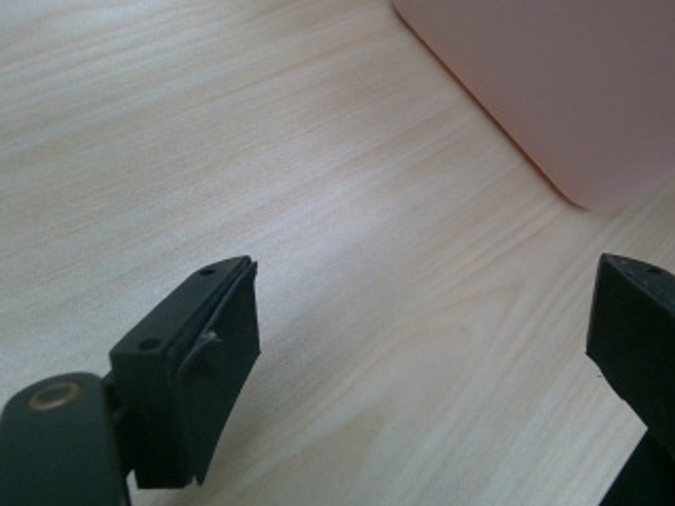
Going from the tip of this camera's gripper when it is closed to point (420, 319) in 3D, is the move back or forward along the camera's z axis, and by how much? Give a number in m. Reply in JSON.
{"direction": "forward", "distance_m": 0.059}

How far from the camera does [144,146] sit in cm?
16.9

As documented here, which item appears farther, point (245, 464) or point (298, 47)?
point (298, 47)

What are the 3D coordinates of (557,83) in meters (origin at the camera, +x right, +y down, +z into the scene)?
(0.091, -0.070, 0.180)

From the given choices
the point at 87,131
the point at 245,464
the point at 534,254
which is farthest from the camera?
the point at 534,254

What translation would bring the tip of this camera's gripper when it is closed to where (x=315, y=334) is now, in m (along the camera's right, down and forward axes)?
(-0.028, 0.020, 0.048)

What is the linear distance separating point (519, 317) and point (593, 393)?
1.70 inches

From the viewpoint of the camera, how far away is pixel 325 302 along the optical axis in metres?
0.165

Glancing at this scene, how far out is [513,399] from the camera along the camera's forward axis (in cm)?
16.8

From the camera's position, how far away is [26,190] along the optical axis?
0.154 meters

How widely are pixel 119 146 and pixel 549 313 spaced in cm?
17.8

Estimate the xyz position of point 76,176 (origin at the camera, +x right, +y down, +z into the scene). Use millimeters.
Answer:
(-86, -26, 160)

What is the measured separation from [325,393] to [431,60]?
6.52 inches

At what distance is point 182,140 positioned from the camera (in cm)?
17.4

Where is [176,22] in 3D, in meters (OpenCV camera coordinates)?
(-0.065, -0.094, 0.192)

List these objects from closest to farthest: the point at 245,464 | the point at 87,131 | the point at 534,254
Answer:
1. the point at 245,464
2. the point at 87,131
3. the point at 534,254

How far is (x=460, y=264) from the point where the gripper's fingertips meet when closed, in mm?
79

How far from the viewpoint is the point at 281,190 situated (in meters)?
0.176

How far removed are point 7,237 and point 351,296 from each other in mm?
109

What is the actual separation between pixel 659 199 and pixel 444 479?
0.189m

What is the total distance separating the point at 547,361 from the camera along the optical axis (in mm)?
178

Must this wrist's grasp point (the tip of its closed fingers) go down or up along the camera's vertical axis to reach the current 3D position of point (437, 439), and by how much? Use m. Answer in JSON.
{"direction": "down", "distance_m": 0.057}

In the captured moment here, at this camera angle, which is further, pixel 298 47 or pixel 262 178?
pixel 298 47

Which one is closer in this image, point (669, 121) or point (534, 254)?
point (669, 121)

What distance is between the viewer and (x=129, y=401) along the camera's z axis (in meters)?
0.067

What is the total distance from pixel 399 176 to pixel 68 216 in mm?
120

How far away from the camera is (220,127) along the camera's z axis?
0.589ft
